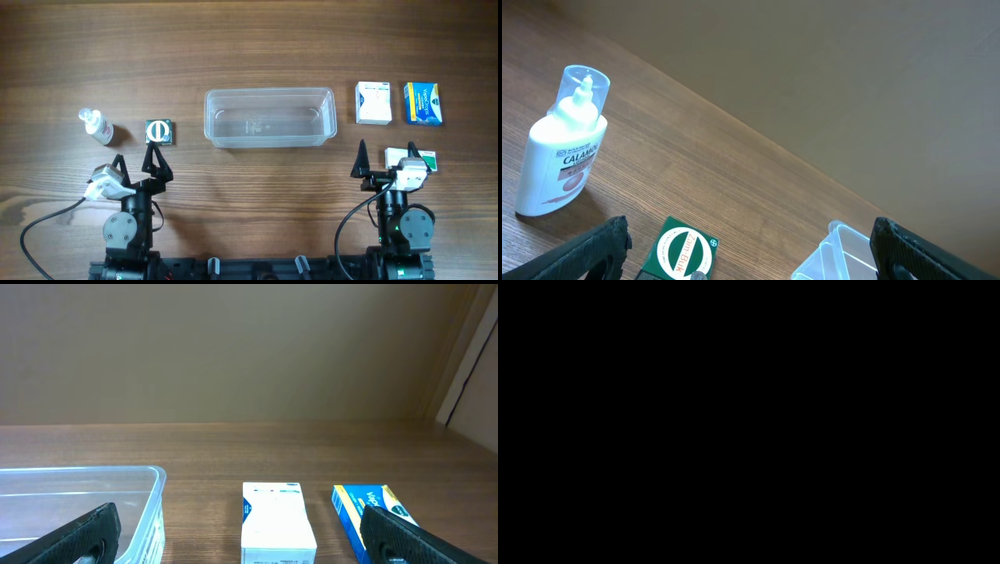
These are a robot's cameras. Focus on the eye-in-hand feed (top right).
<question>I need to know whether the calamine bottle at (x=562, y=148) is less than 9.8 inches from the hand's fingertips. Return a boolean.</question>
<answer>True</answer>
